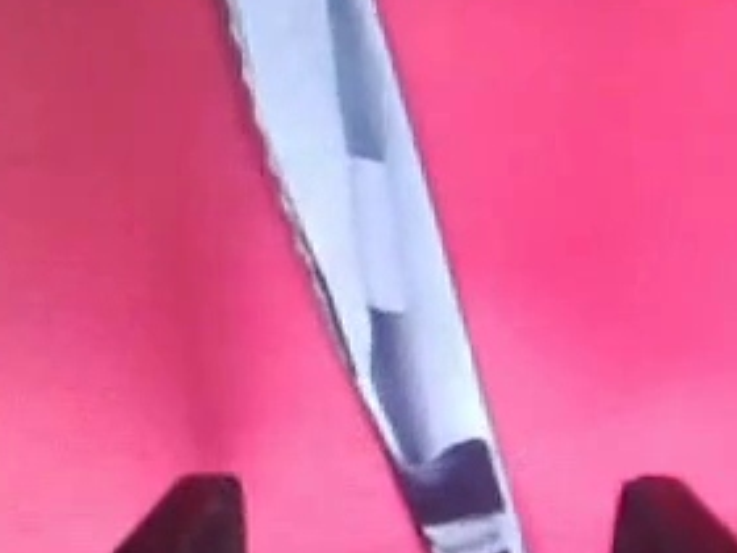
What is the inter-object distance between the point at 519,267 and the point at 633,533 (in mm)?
46

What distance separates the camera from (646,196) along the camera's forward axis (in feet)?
0.488

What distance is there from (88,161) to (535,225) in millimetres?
50

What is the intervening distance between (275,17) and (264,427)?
0.044 meters

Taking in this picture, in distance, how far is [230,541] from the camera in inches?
4.15

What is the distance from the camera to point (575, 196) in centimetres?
14.7

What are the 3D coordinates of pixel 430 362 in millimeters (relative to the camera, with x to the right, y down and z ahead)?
(7, 9, 143)

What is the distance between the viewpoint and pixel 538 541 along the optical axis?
5.72 inches

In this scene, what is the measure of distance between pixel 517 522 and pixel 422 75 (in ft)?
0.167

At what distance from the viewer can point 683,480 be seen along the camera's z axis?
0.486ft

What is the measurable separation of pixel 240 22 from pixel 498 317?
43mm

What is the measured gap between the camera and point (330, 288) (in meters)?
0.141

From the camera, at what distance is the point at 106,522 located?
0.138 meters

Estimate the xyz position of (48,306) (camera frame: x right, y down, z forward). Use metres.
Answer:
(-0.033, 0.003, 0.137)

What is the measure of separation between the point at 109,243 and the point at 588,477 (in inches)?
2.31

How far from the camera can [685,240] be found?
0.149 metres

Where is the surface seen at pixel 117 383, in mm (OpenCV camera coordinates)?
(-26, 11, 138)

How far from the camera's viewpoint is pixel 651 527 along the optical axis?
0.341 feet
